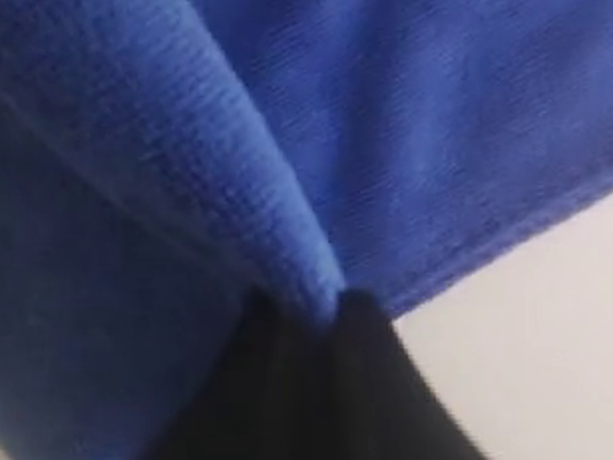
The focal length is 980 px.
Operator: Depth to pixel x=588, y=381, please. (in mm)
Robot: approx. 218 mm
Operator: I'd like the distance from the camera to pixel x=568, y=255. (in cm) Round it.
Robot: approx. 21 cm
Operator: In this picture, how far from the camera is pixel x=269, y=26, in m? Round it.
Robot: approx. 0.17 m
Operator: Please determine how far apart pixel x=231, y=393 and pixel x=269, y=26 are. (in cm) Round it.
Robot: approx. 9 cm
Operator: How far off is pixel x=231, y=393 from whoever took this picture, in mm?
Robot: approx. 93 mm
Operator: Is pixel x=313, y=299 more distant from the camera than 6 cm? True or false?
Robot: true
